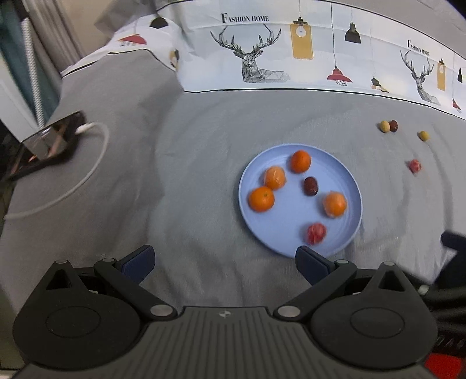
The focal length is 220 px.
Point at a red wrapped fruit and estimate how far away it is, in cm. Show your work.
Position in the image: (316, 233)
Edges: (317, 222), (317, 244)
Size in the image = 244 - 222 = 22 px
Real size: about 3.0 cm
Distance from the camera = focal length * real size / size in the image = 220 * 3.0 / 22 = 30.0 cm
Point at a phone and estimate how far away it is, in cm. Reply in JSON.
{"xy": [49, 143], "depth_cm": 20.4}
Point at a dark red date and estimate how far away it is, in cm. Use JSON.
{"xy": [394, 126], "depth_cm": 38.5}
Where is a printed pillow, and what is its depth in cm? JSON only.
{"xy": [291, 49], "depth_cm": 48.4}
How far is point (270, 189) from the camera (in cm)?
31.9
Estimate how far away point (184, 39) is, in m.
0.47
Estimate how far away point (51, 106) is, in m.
0.53
